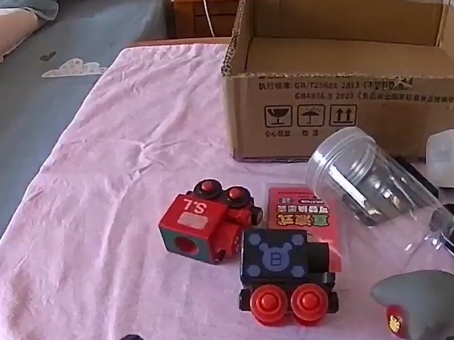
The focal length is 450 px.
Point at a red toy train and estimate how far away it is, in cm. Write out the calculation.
Location: (204, 222)
Opposite edges: (185, 255), (235, 186)
Apparent size = √((235 − 185)² + (255 − 186)²) = 85 px
Real size ≈ 5.5 cm
Distance from the camera = focal length × real size / apparent size = 450 × 5.5 / 85 = 29.1 cm
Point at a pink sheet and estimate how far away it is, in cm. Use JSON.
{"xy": [82, 271], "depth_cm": 27.1}
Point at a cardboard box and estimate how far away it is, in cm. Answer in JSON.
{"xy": [410, 85], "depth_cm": 30.7}
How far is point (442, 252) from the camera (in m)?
0.292
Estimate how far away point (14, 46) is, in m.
0.745
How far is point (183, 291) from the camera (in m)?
0.264
